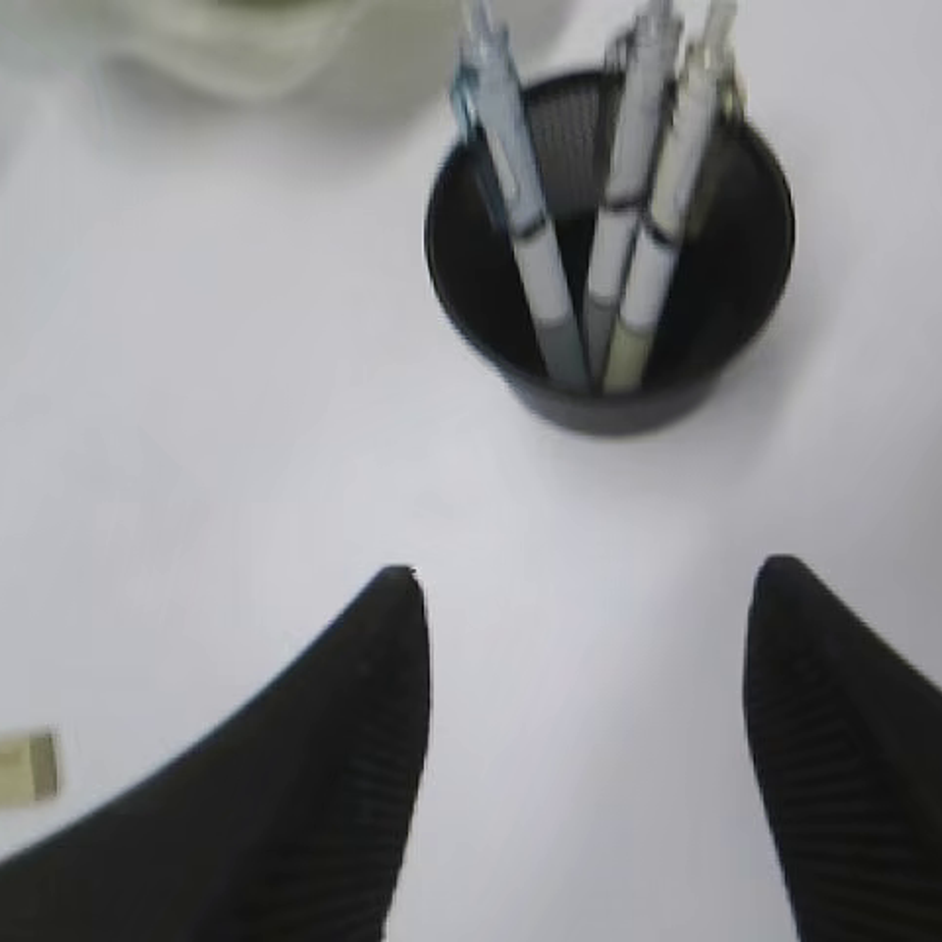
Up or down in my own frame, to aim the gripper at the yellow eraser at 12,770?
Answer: Move down.
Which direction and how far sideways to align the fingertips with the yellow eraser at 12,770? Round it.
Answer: 0.17 metres left, approximately.
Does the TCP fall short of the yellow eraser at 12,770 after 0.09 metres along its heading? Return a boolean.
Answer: True
